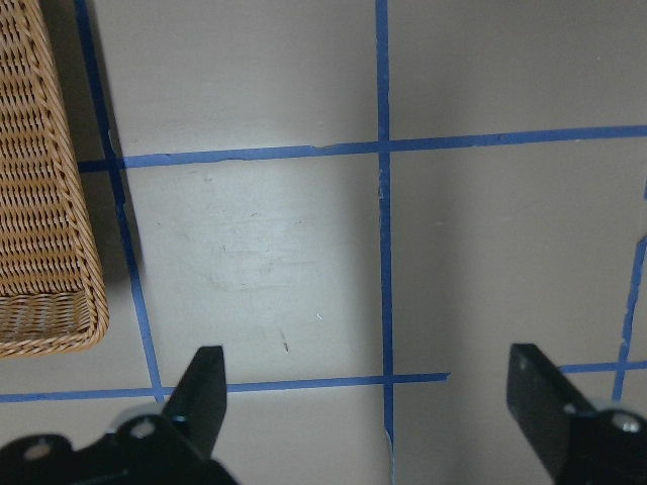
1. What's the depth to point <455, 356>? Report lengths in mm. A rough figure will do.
About 474 mm.
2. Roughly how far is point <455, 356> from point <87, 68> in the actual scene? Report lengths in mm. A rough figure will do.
About 422 mm.
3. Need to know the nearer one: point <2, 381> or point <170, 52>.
Point <170, 52>.
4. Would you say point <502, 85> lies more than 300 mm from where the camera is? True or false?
True.
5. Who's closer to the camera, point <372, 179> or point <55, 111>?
Point <55, 111>.
